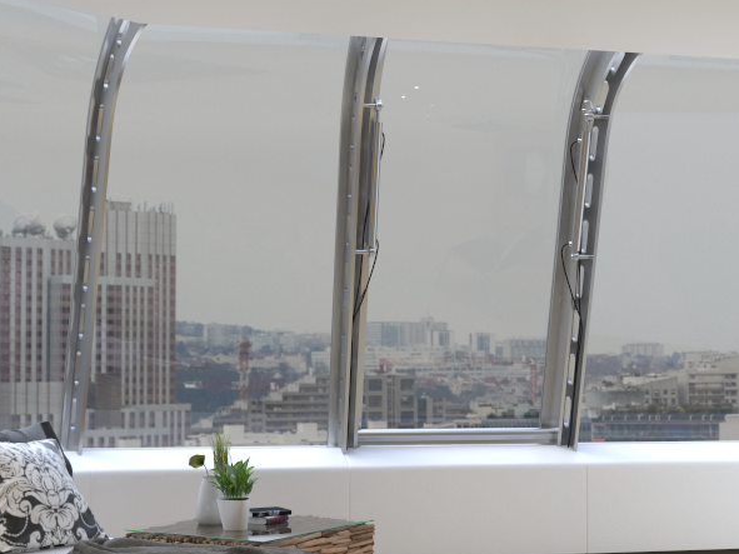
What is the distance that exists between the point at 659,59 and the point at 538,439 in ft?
8.37

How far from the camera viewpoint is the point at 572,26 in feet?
18.2

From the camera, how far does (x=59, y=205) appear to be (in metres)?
6.62

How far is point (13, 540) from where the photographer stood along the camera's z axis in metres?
4.43

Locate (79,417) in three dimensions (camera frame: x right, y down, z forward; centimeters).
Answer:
(-176, 85, 673)

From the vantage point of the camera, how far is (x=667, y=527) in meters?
7.09

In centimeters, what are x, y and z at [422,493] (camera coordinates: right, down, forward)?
(33, 135, 683)

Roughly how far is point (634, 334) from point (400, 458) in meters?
1.86

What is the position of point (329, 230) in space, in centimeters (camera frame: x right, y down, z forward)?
(-25, -29, 701)

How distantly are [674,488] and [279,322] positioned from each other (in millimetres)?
2786

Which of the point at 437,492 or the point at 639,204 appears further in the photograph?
the point at 639,204

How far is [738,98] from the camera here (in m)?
7.19

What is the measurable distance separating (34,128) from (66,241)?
700 millimetres

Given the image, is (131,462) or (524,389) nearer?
(131,462)

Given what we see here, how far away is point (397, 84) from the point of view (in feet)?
22.4

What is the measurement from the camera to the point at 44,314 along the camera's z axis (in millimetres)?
6702

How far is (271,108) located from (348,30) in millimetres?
1282

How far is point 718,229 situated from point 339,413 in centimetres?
283

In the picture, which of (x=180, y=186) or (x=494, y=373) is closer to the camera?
(x=180, y=186)

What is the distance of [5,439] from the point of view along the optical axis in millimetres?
4962

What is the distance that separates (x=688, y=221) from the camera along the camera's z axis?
741 cm
